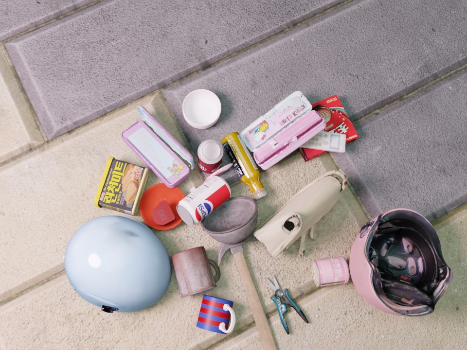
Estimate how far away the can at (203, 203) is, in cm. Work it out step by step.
Edges: (180, 217), (226, 181)
Real size: about 14.6 cm
Size in pixels = sqrt((226 - 180)^2 + (217 - 181)^2) = 58 px
Focal length: about 450 px
Depth = focal length * real size / size in pixels = 450 * 14.6 / 58 = 113.3 cm
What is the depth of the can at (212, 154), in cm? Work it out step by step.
Edges: (209, 139), (209, 174)
Real size: about 9.0 cm
Size in pixels = 174 - 139 = 35 px
Depth = focal length * real size / size in pixels = 450 * 9.0 / 35 = 115.7 cm
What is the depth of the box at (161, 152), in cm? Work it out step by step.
Edges: (132, 124), (186, 178)
Real size: about 19.4 cm
Size in pixels = sqrt((186 - 132)^2 + (178 - 124)^2) = 76 px
Depth = focal length * real size / size in pixels = 450 * 19.4 / 76 = 114.9 cm
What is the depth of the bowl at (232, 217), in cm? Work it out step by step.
Edges: (200, 222), (257, 222)
Real size: about 13.9 cm
Size in pixels = 257 - 200 = 57 px
Depth = focal length * real size / size in pixels = 450 * 13.9 / 57 = 109.7 cm
